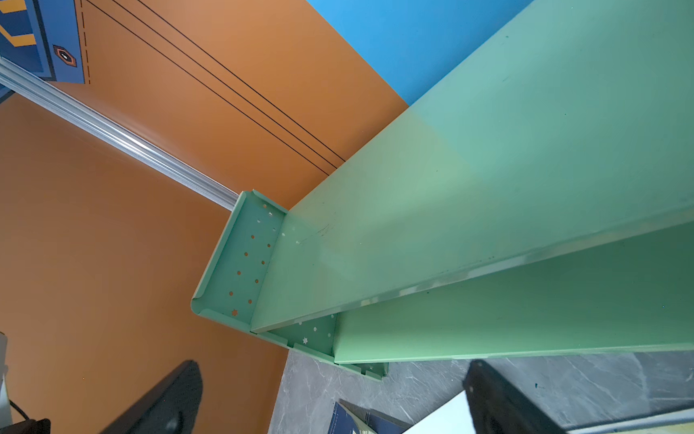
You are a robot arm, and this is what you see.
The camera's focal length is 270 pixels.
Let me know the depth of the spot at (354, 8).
416mm
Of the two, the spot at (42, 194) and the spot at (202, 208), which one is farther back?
The spot at (202, 208)
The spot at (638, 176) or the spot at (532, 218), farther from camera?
The spot at (532, 218)
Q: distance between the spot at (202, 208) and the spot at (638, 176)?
920mm
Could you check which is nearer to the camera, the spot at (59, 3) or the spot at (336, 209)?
The spot at (336, 209)
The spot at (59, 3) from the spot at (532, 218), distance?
808mm
